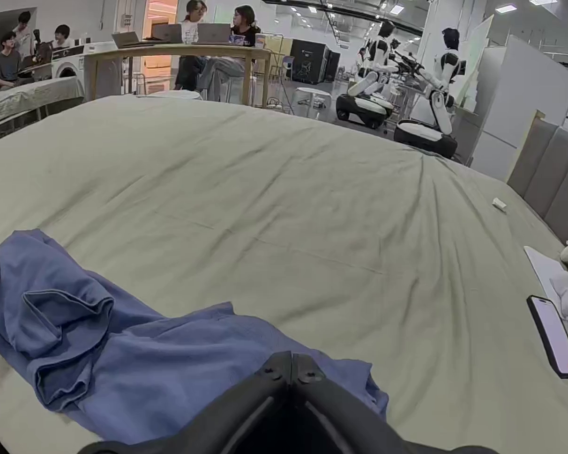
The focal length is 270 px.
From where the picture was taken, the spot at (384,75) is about 306.2 centimeters away.
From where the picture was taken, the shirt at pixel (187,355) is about 14.6 centimeters away.
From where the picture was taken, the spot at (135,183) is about 41.4 centimeters away.
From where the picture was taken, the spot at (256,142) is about 65.5 centimeters away.
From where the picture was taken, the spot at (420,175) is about 67.8 centimeters away.
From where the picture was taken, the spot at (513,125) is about 207.2 centimeters away.
